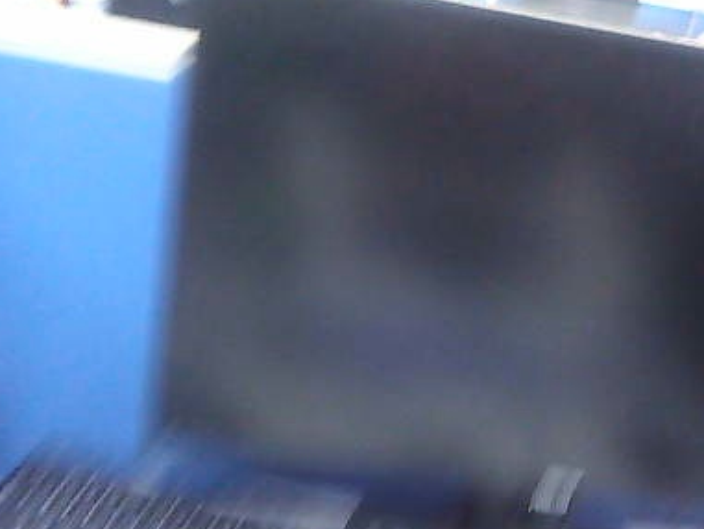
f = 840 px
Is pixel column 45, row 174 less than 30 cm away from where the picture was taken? Nope.
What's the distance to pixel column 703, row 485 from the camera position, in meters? Depth: 0.647 m.
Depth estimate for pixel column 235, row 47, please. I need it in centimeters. It's 49.2 cm away.
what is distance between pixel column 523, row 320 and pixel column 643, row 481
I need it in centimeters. 17.7 cm
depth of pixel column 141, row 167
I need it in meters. Roughly 0.634 m from the viewpoint.
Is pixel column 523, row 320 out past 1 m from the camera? Nope.
